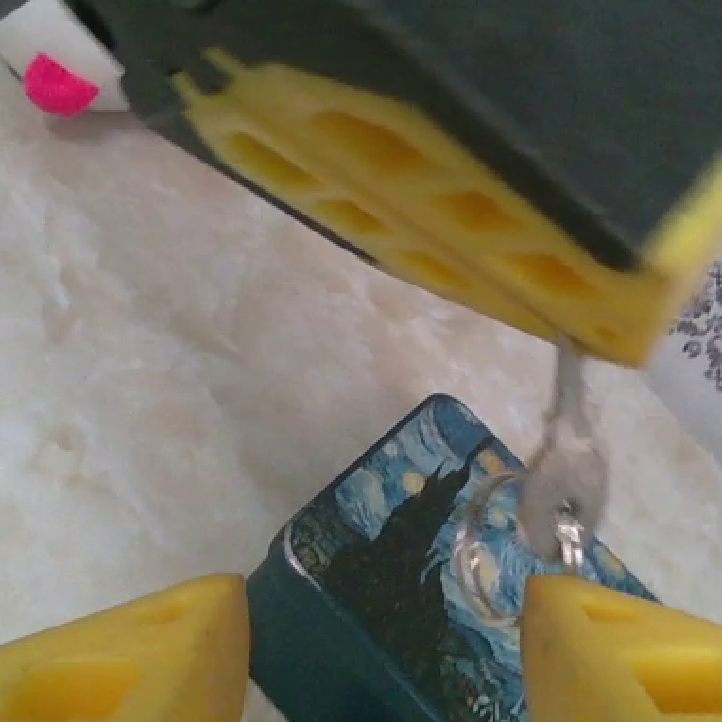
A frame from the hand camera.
In the photo, the key @ (569, 435) is found to the right of the gripper.
The gripper's remaining advance to be level with the key @ (569, 435) is 12 mm.
Viewed through the wrist-mounted camera, the key @ (569, 435) is displaced vertically from the gripper's boresight by 18 mm up.
